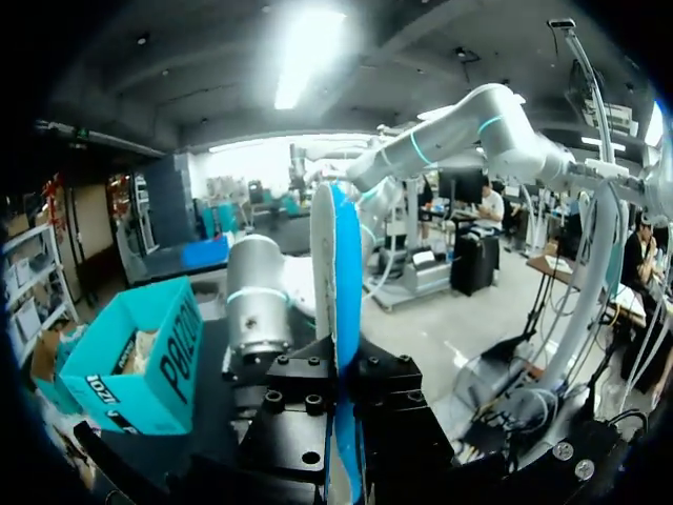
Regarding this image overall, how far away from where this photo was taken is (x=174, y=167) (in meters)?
1.153

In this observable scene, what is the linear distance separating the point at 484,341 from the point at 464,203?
133.6 cm

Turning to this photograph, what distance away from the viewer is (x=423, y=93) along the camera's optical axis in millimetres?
3150

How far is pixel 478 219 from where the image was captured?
2007 mm

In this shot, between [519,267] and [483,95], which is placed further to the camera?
[519,267]

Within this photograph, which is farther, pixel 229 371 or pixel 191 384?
pixel 229 371

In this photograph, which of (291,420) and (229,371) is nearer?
(291,420)

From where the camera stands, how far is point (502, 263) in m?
2.520

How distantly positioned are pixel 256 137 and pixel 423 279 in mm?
4258

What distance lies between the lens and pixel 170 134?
9.499 ft

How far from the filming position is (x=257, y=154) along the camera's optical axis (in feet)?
13.385

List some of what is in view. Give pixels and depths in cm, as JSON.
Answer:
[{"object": "insole", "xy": [342, 305], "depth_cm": 8.7}]

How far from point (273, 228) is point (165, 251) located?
945 mm

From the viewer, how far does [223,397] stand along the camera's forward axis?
1.072ft

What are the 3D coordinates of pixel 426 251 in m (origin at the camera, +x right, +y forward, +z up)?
(0.750, 1.913, 0.061)

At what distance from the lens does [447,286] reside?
202.3cm

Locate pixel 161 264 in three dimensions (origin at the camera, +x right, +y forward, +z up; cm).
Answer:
(-117.8, 108.6, -3.8)

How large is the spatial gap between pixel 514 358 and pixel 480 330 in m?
0.715
